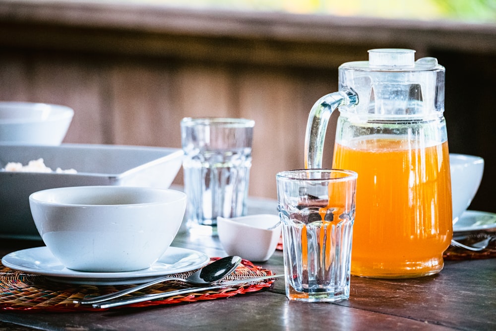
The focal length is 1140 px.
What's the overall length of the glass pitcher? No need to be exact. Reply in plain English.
End to end, the glass pitcher spans about 237 millimeters.
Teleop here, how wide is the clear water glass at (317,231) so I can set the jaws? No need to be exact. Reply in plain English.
The span of the clear water glass at (317,231) from edge to edge is 67 millimeters.
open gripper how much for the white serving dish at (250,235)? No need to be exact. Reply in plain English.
The white serving dish at (250,235) measures 68 millimeters across.
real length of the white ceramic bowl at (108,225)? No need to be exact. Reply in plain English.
The overall length of the white ceramic bowl at (108,225) works out to 140 millimeters.
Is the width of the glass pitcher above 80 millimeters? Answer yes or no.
Yes
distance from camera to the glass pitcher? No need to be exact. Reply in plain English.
Measured from the camera, the glass pitcher is 1174 millimeters away.
